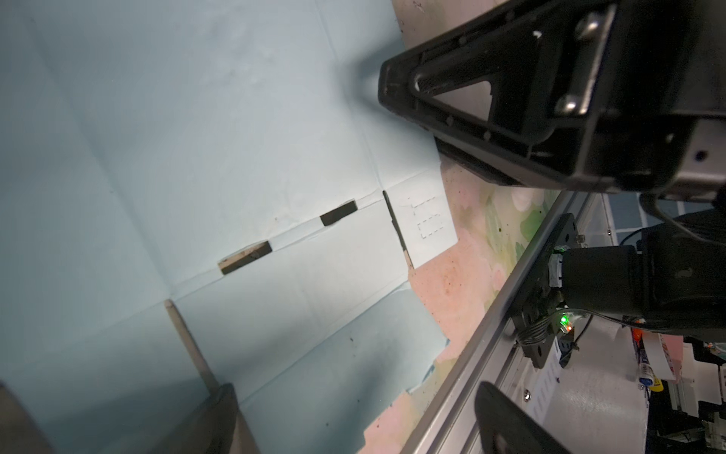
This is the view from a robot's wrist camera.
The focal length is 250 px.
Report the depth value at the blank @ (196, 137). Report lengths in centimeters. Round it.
9cm.

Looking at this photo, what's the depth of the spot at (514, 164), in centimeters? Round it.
9cm.

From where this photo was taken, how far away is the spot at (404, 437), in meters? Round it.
0.15m.

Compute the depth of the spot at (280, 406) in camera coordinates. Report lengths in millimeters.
108mm.

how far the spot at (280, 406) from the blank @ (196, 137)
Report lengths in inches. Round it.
4in.

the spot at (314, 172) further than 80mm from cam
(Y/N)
Y.

